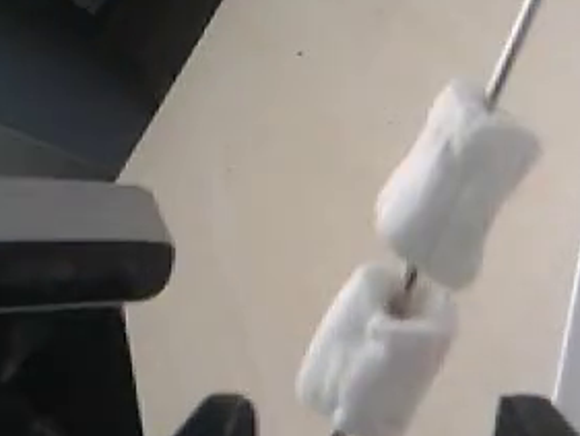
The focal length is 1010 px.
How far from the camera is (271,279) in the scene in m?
0.56

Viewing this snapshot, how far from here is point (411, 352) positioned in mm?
156

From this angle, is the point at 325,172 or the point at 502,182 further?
the point at 325,172

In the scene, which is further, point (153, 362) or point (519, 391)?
point (153, 362)

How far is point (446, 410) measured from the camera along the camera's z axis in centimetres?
37.3

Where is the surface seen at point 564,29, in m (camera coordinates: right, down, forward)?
(0.111, -0.076, 0.403)

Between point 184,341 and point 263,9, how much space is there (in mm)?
272

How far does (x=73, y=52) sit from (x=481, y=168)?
72.26 inches

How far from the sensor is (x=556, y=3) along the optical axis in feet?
1.37

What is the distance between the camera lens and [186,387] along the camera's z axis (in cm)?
59.9

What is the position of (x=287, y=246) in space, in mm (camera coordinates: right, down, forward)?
(-1, 16, 553)

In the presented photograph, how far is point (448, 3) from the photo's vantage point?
503 millimetres

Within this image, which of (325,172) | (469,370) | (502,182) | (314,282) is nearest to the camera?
(502,182)

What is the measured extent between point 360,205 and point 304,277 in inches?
1.99

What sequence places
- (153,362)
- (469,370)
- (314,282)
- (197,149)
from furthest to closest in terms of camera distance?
(197,149), (153,362), (314,282), (469,370)

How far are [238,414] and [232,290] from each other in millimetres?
490

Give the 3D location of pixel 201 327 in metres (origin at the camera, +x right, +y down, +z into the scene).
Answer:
(-0.053, 0.065, 0.617)

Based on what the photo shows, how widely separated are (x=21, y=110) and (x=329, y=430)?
4.444 ft

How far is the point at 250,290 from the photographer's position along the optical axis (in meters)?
0.57

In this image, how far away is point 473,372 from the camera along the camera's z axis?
1.207 feet

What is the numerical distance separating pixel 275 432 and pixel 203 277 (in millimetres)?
184

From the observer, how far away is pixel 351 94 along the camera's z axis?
0.56m

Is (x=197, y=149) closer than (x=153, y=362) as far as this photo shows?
No
